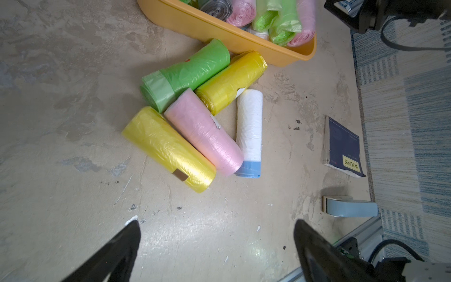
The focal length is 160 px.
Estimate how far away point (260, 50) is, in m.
0.275
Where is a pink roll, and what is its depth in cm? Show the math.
Location: (191, 119)
Opposite edges: (176, 100), (238, 168)
Apparent size = √((238 − 176)² + (168 − 100)²) = 92 px
True size ≈ 12.8 cm
Depth = focal length × true size ÷ apparent size = 160 × 12.8 ÷ 92 = 22.3 cm
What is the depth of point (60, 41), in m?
0.186
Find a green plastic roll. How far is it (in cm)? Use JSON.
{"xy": [165, 84], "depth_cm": 20.6}
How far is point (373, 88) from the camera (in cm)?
57.3
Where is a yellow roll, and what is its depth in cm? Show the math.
Location: (148, 131)
Opposite edges: (133, 118), (212, 180)
Apparent size = √((212 − 133)² + (180 − 118)²) = 100 px
True size ≈ 12.5 cm
Depth = focal length × true size ÷ apparent size = 160 × 12.5 ÷ 100 = 20.0 cm
